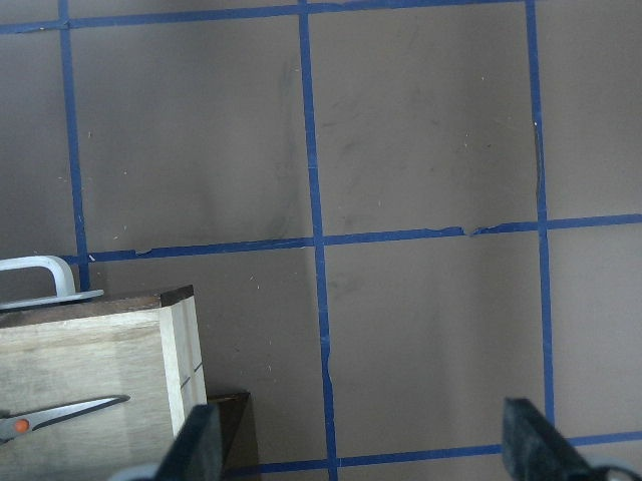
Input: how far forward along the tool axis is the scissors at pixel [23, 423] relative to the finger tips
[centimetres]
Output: 18.7
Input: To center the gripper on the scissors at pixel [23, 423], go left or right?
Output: left
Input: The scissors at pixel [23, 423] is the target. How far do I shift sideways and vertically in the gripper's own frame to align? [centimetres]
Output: left 24.6, down 10.4
